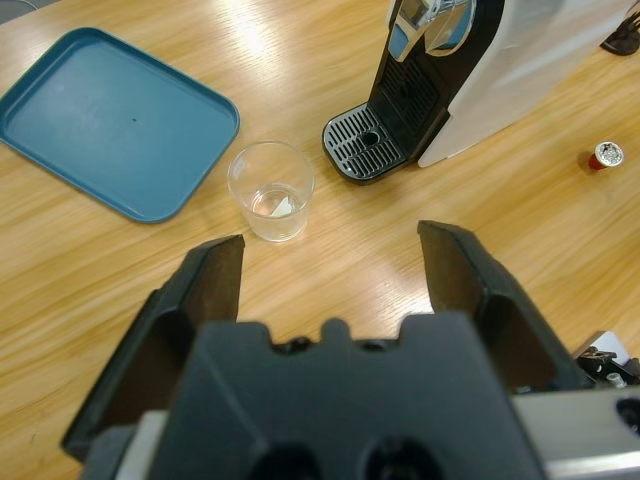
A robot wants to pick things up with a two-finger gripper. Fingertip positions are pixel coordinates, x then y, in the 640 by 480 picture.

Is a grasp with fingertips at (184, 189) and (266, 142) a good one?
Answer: No

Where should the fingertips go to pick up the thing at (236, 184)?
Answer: [[226, 193], [321, 184]]

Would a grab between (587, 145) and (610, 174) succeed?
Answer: Yes

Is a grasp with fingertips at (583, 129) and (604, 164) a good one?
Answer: No

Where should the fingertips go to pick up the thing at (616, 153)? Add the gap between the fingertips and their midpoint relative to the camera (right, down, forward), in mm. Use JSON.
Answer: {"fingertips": [[588, 142], [611, 176]], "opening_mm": 55, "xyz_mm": [365, -134, 389]}

